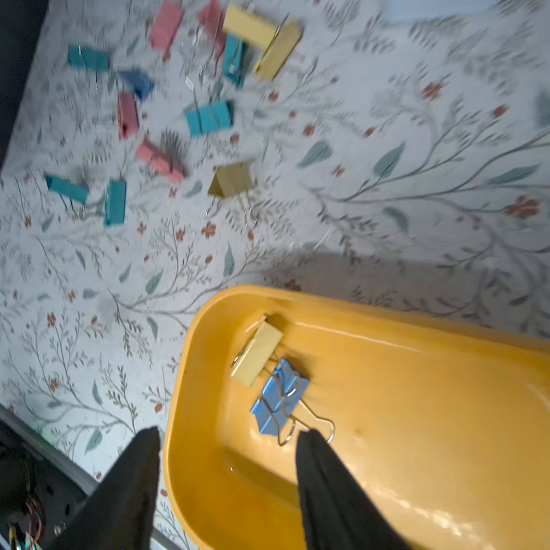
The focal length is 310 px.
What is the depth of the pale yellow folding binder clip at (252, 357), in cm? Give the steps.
Physical span ≈ 5.0 cm
Opposite edges: (238, 380), (273, 326)
Span in the image = √((273 − 238)² + (380 − 326)²) = 64 px
Depth = focal length × physical span / span in the image = 310 × 5.0 / 64 = 24.2 cm
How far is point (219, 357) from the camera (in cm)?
25.9
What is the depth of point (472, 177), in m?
0.223
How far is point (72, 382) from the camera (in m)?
0.375
